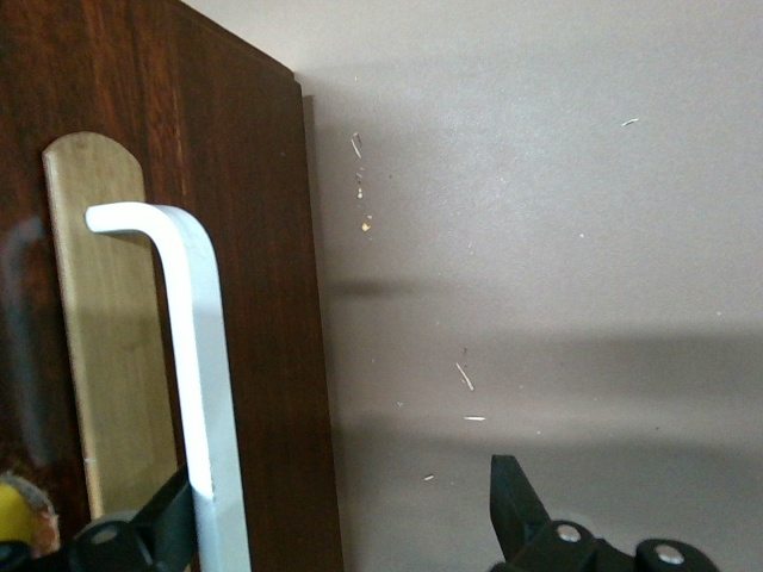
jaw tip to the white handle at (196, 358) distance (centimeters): 7.3
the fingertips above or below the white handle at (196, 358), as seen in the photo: below
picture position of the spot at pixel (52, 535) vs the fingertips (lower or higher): lower
